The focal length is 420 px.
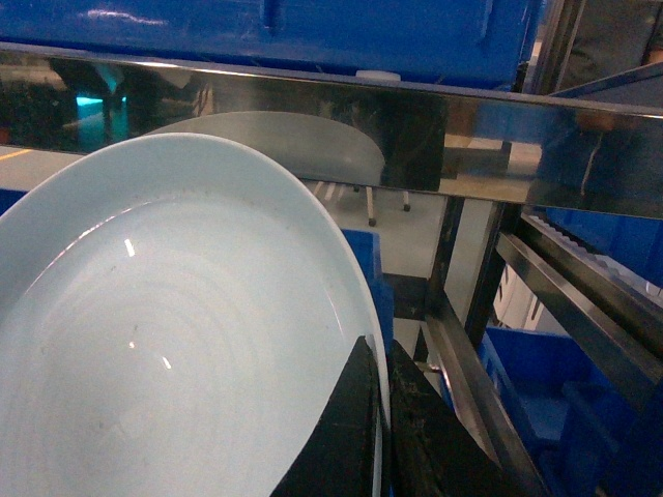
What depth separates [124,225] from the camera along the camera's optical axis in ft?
0.488

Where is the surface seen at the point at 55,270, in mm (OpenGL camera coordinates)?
(-102, -5, -150)

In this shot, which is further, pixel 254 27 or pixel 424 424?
pixel 254 27

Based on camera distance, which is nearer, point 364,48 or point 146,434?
point 146,434

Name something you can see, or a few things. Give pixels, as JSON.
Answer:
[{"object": "blue tray", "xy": [534, 378]}, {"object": "steel rail", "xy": [342, 115]}]

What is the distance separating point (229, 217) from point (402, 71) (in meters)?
0.151

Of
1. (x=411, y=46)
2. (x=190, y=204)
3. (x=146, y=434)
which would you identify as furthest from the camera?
(x=411, y=46)

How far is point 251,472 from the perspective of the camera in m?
0.105

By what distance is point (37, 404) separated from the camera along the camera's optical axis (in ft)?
0.431

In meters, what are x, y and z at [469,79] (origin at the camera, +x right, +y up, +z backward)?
(0.073, 0.097, -0.225)

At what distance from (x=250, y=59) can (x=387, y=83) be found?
0.267 ft

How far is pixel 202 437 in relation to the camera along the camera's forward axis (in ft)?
0.368

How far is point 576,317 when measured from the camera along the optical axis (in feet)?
1.792

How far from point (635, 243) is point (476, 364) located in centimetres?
35.1

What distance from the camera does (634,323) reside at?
49.3 cm

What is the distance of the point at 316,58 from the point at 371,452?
208mm

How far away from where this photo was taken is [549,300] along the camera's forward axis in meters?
0.636

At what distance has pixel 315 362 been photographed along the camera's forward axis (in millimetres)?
107
